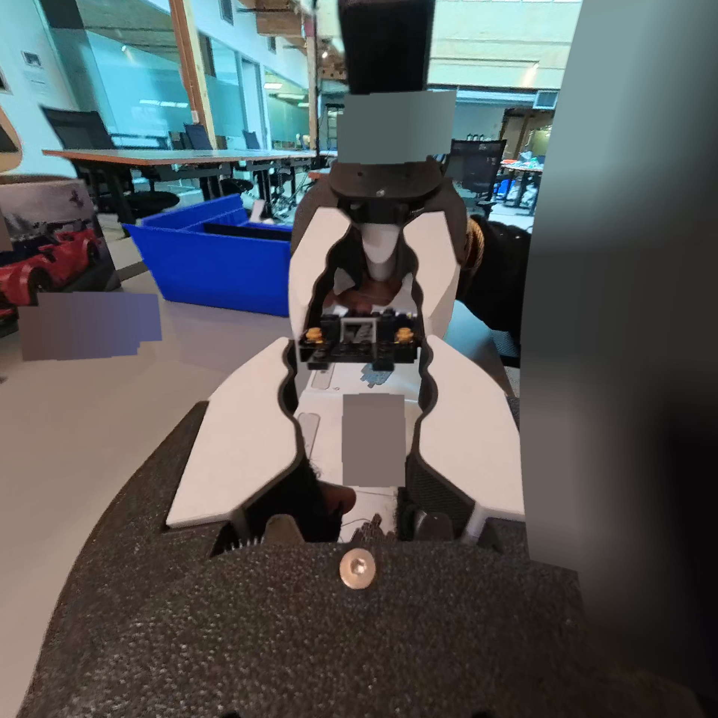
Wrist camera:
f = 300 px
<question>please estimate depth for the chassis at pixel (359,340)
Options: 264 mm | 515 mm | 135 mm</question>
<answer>135 mm</answer>
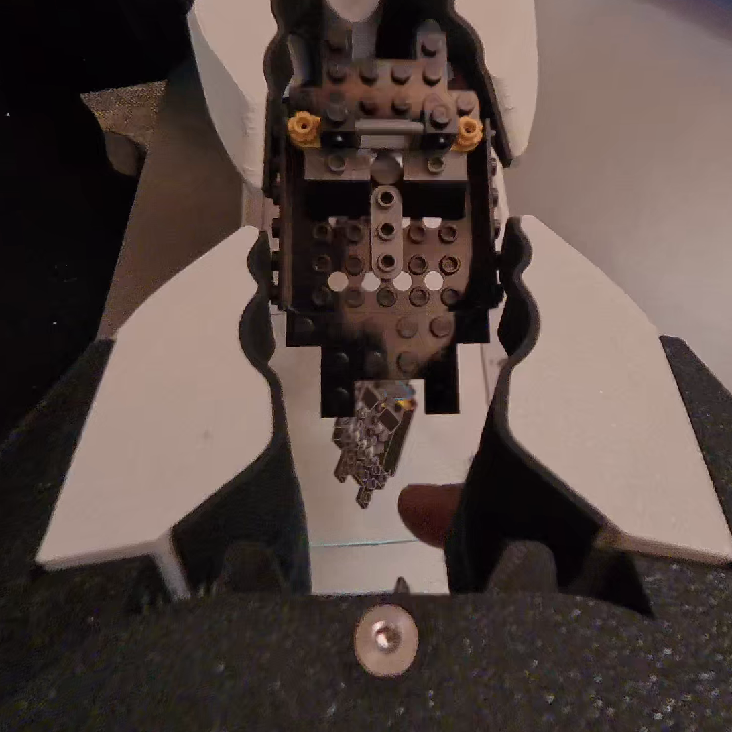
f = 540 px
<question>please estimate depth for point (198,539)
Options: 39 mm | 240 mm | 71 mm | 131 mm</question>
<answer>71 mm</answer>
